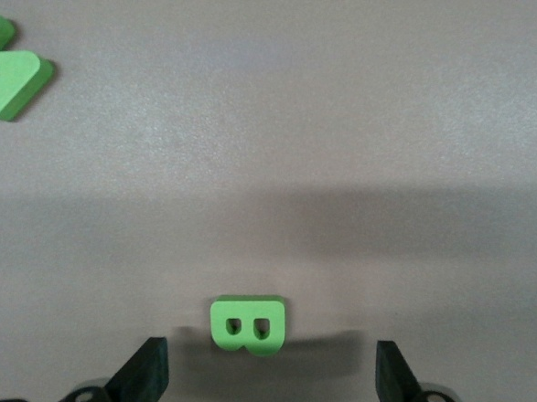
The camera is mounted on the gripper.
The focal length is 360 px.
In the wrist camera view, aligning the jaws with the small green letter seen at (250,322) takes a move of 0.01 m left and 0.02 m up.
The z-distance from the camera to the small green letter seen at (250,322) is 0.15 m.
